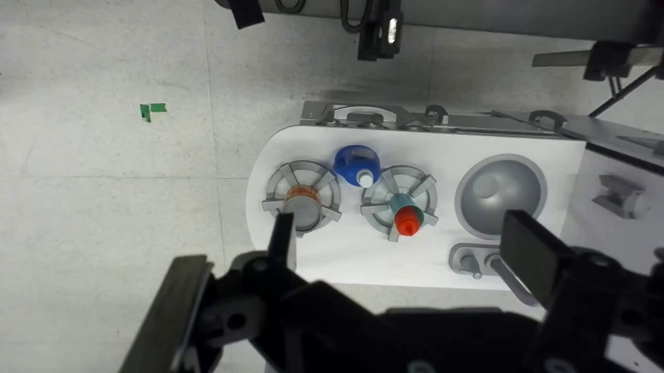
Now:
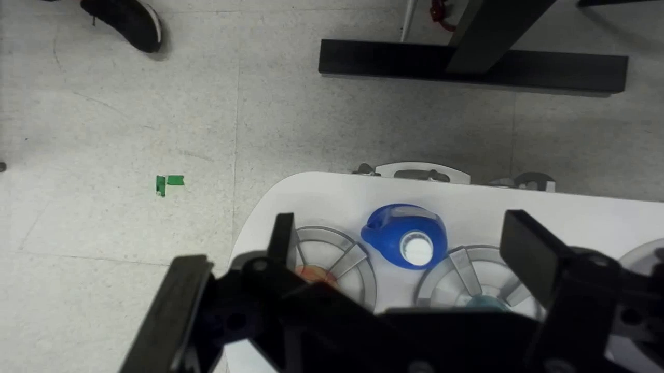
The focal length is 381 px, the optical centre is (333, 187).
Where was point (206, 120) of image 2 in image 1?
[178, 53]
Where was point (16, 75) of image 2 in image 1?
out of view
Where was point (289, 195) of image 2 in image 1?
[284, 141]
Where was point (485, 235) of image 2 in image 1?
[402, 159]
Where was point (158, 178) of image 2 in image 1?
[142, 106]
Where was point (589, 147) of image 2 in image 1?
[485, 70]
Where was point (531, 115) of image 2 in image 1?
[446, 45]
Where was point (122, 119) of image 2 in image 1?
[96, 53]
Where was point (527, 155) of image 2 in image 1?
[442, 78]
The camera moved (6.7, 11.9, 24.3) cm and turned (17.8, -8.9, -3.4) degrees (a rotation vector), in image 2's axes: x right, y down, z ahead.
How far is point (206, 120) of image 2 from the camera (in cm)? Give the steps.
In image 1: (178, 53)
Lens distortion: small
With the camera's turn undone = (178, 53) rotated by (-17.8, 8.9, 3.4) degrees = (254, 173)
Parallax in y = 173 − 120 = 53 px
Pixels from centre = 173 − 187 = -14 px
Depth = (focal length × move down − pixels from centre × move ahead) / parallax = (381 × 11.9 − (-14) × 24.3) / 53 = (4533.9 − (-340.2)) / 53 = 4874.1 / 53 = 92.0 cm
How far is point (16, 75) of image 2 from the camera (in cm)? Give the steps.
In image 1: out of view, so can't triangulate
Depth by eye ≈ 98.3 cm
